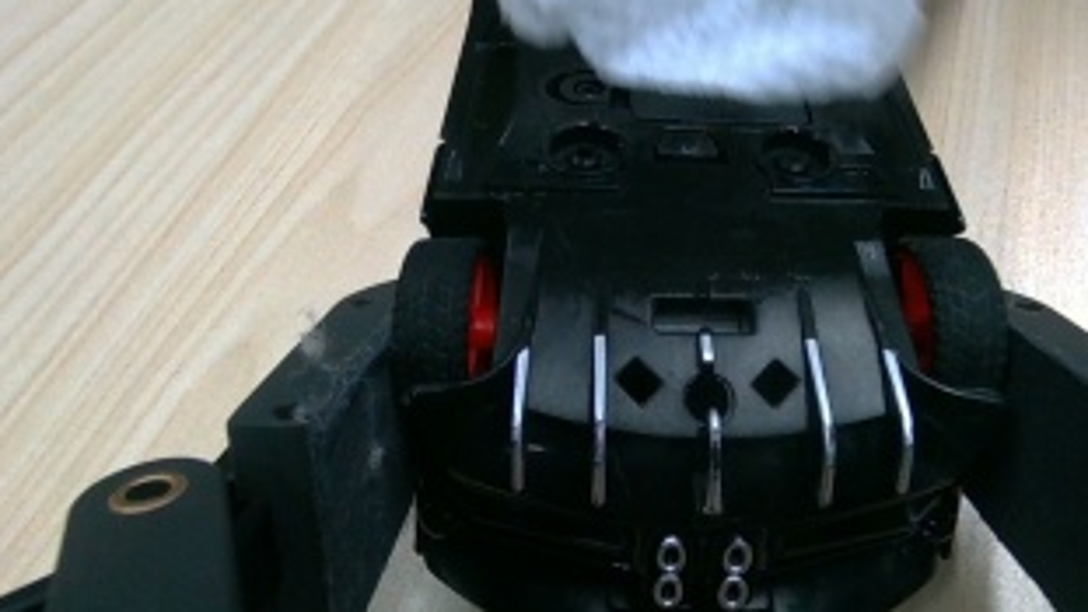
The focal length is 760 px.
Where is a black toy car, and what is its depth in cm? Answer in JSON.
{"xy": [701, 312], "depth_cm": 7.3}
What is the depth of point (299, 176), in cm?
15.7
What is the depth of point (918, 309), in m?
0.078
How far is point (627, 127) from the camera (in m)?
0.090
